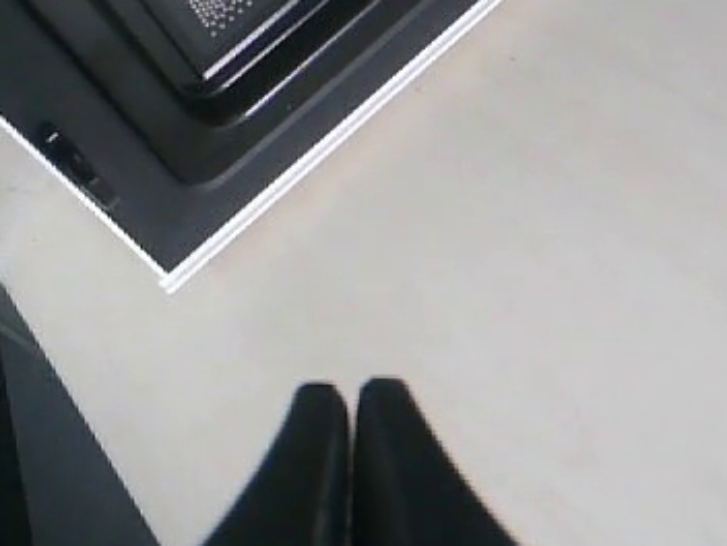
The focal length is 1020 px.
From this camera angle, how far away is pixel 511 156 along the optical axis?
38.7cm

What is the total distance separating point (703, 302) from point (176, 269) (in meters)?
0.183

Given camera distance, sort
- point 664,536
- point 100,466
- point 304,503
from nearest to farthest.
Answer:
1. point 304,503
2. point 664,536
3. point 100,466

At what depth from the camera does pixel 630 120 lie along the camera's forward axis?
1.234 ft

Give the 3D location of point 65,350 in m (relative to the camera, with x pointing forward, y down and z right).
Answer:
(0.414, 0.031, -0.120)

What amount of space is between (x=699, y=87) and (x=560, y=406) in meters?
0.132

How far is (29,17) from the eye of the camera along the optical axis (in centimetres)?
28.5

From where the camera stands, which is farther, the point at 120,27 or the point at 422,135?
the point at 422,135

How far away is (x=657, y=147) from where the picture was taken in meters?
0.367

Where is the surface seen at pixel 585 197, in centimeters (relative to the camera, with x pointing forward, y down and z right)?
(36.7, -2.7, 8.0)

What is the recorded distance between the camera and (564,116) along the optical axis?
0.387 m

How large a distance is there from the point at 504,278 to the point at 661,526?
0.098 metres

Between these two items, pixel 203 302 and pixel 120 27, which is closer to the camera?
pixel 120 27

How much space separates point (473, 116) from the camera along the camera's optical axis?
15.80 inches

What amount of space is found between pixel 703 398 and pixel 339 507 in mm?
253

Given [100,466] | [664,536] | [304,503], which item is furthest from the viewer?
[100,466]

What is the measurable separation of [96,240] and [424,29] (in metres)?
0.167

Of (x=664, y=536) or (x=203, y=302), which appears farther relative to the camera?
(x=203, y=302)

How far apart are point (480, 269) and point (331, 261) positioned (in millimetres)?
59

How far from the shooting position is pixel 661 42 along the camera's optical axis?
388mm

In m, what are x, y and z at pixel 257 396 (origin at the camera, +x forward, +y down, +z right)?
(0.374, 0.044, -0.039)

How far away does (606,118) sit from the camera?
1.248 ft

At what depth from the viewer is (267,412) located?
0.369 m
